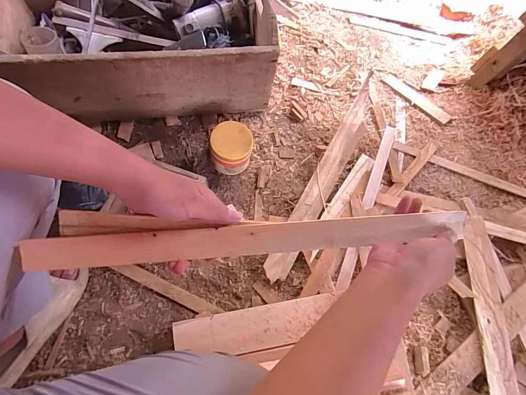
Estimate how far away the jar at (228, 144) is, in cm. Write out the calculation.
Endpoints: (231, 120), (231, 175)
Real span ~ 13.7 cm
Span in pixels = 175 - 120 = 55 px
Focal length ~ 310 px
Depth = focal length * real span / span in pixels = 310 * 13.7 / 55 = 77.2 cm
